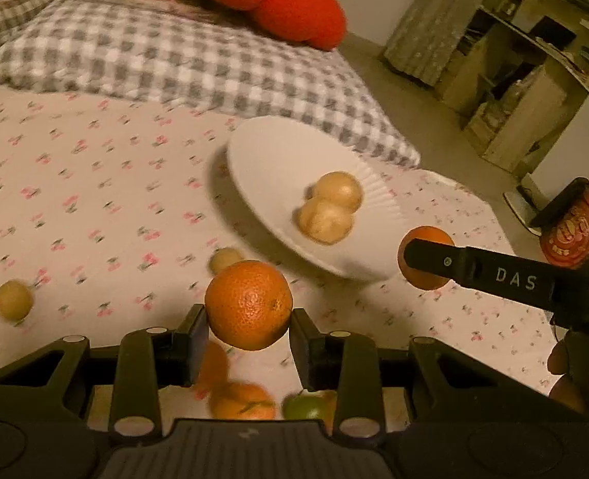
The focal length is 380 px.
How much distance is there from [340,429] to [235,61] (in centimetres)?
47.2

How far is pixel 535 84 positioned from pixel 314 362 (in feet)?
6.741

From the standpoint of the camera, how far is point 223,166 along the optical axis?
1.312 ft

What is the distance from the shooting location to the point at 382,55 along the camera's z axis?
234.0 centimetres

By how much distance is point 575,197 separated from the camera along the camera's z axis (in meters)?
1.351

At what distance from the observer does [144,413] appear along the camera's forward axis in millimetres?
64

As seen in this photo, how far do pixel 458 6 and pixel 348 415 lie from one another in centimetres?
251.9

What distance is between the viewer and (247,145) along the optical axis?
0.364 m

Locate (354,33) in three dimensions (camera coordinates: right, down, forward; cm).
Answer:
(43.3, -135.0, 226.2)

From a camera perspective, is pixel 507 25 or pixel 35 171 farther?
pixel 507 25

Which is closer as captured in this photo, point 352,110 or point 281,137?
point 281,137

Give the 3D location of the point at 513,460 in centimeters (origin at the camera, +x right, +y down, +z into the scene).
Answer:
(3.8, 3.7, 4.9)

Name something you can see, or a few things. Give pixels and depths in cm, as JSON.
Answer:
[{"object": "green fruit", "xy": [303, 406], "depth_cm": 24.4}]

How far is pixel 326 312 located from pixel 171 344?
0.236m

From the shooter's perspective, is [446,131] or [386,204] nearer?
[386,204]

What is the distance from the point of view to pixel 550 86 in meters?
1.542

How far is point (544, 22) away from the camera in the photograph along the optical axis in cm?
179.7

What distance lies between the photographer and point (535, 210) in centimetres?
172.0
